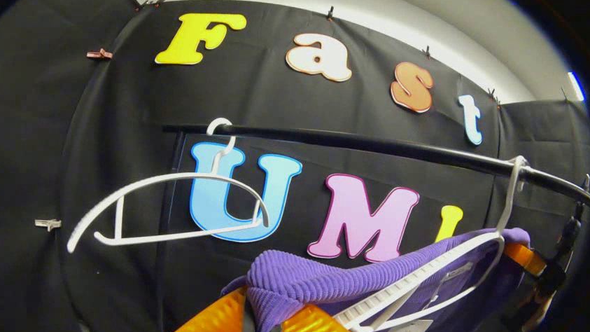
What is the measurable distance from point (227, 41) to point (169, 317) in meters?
1.164

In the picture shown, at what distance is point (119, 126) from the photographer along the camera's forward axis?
0.583 meters

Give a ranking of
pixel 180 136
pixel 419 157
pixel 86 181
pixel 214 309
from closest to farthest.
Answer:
pixel 214 309 → pixel 419 157 → pixel 180 136 → pixel 86 181

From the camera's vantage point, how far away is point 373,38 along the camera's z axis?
786 mm

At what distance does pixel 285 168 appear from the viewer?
2.145 feet

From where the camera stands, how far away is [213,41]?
662 millimetres

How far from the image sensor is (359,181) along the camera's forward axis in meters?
0.685

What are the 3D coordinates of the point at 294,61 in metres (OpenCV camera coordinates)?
(0.010, -0.409, 0.702)

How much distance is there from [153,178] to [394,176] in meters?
0.700

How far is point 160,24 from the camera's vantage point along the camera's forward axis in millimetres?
648

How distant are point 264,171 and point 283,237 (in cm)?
22.7

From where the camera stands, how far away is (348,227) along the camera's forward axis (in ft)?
2.171

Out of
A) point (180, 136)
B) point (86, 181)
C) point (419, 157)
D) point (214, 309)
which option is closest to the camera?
point (214, 309)

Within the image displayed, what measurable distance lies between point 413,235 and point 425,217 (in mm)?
87

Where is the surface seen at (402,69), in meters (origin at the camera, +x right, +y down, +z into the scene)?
(0.459, -0.454, 0.775)

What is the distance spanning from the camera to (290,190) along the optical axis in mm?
650

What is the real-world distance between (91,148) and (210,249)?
601 mm

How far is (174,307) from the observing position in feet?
1.776

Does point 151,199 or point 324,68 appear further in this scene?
point 324,68

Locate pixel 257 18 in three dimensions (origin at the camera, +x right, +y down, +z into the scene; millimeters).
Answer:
(-117, -679, 711)

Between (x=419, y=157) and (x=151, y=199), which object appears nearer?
(x=419, y=157)

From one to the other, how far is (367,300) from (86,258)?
97.2cm
